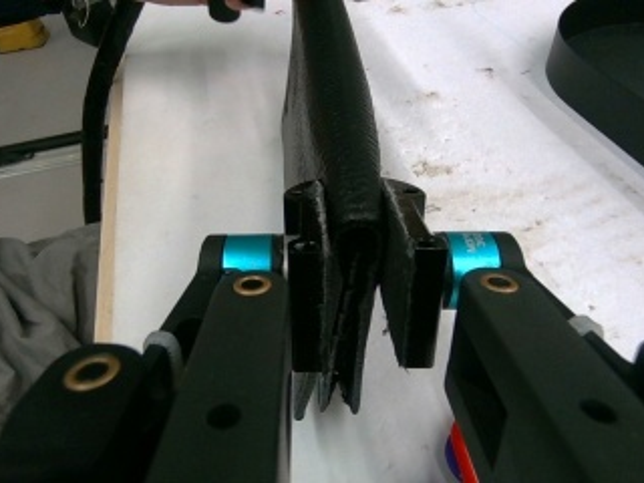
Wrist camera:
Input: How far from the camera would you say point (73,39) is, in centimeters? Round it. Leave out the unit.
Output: 205
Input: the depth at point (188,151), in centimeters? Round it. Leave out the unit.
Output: 27
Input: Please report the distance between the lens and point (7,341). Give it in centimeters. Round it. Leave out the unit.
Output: 29
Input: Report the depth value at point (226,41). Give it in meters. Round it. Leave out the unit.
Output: 0.37
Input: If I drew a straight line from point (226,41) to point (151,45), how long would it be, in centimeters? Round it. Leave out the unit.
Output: 7
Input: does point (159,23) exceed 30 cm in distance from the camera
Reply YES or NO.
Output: YES
